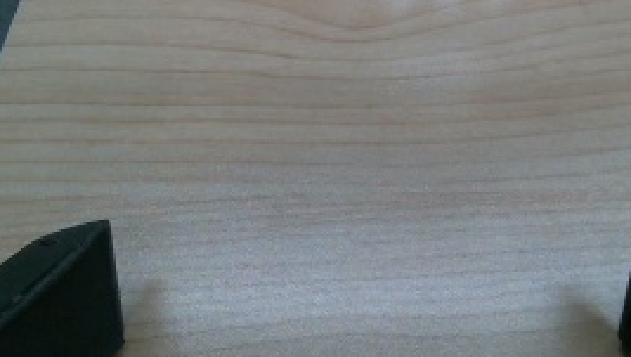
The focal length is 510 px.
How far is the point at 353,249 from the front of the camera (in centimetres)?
10.9

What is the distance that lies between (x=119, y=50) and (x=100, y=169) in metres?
0.04

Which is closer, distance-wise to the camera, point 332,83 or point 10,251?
point 10,251

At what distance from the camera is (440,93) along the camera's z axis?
130mm

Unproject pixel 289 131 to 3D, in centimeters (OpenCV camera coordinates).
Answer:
(-0.6, -1.1, 12.5)

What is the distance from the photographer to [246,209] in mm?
115

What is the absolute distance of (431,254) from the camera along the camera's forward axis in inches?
4.27

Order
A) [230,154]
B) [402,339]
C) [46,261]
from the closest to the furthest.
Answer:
1. [46,261]
2. [402,339]
3. [230,154]

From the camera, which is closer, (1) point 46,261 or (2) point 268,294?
(1) point 46,261

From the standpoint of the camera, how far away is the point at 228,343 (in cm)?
10.0

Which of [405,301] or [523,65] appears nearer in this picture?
[405,301]

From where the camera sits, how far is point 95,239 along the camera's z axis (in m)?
0.08

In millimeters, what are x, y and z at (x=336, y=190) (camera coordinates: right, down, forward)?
(5, 3, 117)

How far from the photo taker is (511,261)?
0.11 metres

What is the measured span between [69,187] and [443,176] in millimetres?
86

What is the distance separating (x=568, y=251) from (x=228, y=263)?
73mm

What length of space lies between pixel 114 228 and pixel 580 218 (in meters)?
0.10

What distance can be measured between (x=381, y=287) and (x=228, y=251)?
0.03 m

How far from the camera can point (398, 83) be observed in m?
0.13

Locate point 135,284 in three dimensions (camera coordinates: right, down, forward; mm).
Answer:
(-37, 22, 106)

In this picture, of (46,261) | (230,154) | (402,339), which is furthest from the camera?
(230,154)

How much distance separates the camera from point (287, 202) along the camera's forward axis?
115 millimetres

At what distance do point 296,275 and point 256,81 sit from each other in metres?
0.05
